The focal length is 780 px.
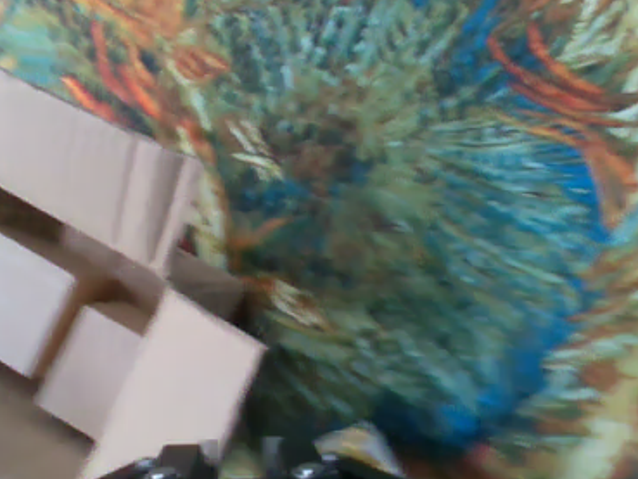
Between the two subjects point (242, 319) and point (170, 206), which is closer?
point (170, 206)

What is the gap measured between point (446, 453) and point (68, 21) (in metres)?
0.34

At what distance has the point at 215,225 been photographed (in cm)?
45.1

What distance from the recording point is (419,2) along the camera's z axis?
0.45 m

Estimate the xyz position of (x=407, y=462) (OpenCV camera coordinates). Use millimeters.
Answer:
(47, 121, 432)

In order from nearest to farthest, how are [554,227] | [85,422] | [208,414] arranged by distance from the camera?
1. [208,414]
2. [85,422]
3. [554,227]

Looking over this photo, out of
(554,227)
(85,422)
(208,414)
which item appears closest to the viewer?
(208,414)

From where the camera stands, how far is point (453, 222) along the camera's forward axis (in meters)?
0.44

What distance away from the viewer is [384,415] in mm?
434

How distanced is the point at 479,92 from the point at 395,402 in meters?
0.18

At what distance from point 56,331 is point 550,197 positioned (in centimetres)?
27.3

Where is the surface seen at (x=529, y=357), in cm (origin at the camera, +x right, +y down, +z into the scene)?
(11.2, 6.3, 43.2)

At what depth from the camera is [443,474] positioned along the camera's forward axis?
43.0 centimetres

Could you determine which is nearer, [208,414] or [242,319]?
[208,414]

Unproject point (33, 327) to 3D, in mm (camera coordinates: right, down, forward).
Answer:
(-146, 45, 389)

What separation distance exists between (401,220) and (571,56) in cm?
12.8

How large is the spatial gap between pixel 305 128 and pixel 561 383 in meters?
0.20

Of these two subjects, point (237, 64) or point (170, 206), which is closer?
point (170, 206)

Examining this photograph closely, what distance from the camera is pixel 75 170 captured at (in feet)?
0.97

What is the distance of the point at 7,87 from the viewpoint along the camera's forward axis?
0.29 meters

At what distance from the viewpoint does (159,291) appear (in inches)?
17.44

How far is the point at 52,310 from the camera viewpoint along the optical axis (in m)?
0.39

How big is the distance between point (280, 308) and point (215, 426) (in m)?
0.16
